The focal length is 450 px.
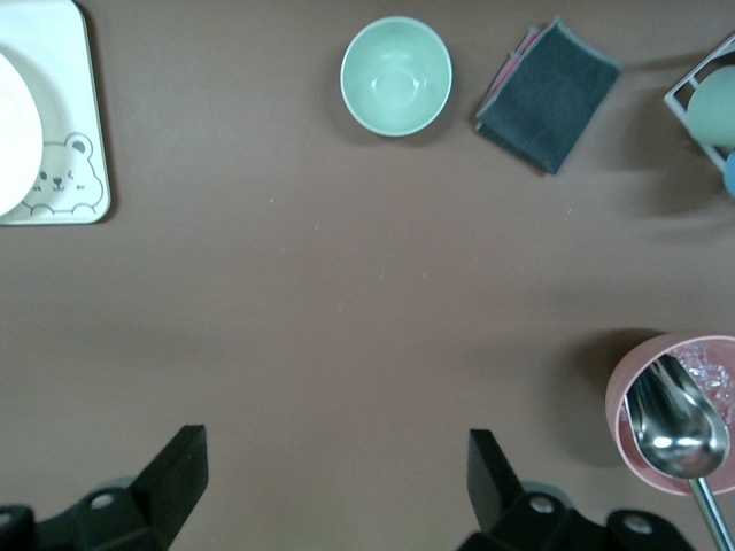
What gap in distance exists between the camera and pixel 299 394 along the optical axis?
61.4 cm

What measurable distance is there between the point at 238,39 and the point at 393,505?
0.66 metres

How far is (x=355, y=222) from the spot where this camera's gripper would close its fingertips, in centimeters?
42.0

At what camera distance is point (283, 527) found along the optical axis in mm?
658

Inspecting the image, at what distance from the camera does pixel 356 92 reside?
514 mm

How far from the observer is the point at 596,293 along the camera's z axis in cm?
56.8

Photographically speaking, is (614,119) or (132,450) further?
(132,450)

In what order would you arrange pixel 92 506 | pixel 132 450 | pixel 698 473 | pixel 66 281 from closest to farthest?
pixel 92 506, pixel 698 473, pixel 66 281, pixel 132 450

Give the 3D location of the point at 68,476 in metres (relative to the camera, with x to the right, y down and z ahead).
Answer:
(-0.449, 0.297, 0.654)

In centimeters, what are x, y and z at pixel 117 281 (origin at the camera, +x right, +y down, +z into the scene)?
(-33.8, 0.6, 59.1)

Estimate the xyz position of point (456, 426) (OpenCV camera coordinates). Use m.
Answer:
(0.119, 0.206, 0.614)

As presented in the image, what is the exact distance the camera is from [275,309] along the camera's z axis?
23.24 inches

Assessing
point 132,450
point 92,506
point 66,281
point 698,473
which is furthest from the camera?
point 132,450

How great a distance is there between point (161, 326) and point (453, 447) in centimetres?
43.5

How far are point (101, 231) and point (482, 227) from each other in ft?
1.62

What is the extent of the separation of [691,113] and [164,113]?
617 mm

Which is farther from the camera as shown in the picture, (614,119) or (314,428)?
(314,428)

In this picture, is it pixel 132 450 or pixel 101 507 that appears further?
pixel 132 450

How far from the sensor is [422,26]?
1.580 ft

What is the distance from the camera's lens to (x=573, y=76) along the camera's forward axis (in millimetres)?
505

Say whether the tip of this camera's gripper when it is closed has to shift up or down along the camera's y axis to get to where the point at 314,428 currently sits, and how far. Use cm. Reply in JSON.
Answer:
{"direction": "down", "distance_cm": 15.3}

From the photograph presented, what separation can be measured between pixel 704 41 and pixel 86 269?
0.81m

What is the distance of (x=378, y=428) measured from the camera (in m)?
0.62

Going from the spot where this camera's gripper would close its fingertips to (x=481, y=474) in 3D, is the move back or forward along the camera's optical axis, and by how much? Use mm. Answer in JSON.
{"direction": "back", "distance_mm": 35}

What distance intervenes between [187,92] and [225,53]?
6.6cm

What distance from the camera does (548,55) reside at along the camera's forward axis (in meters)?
0.50

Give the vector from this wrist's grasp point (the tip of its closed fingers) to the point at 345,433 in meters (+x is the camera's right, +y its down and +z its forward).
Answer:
(-0.025, 0.159, 0.459)
